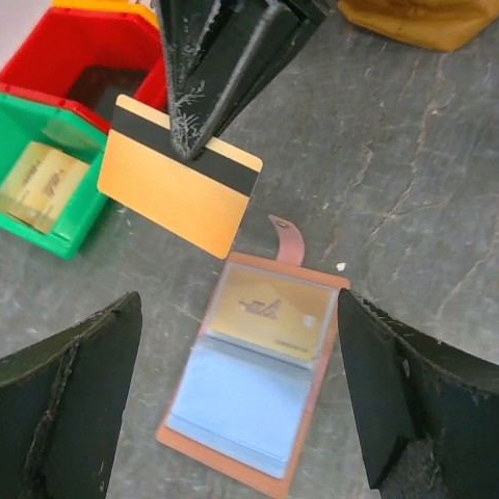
Input: Considering the location of the gold card near column 276, row 312, what displacement along the camera's left/right, up/down and forward/back would the gold-orange credit card near column 198, row 198 need to reach it? (in cm)
Output: right 4.7 cm; down 7.3 cm; forward 11.3 cm
Input: The gold card near column 276, row 312 narrower than 10 cm? (Y/N)
Output: Y
